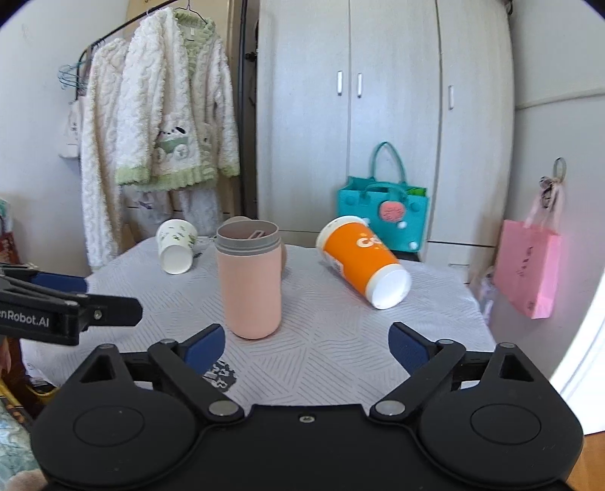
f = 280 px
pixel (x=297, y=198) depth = 108.3 cm
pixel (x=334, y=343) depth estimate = 28.1 cm
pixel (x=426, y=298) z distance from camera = 36.2 cm
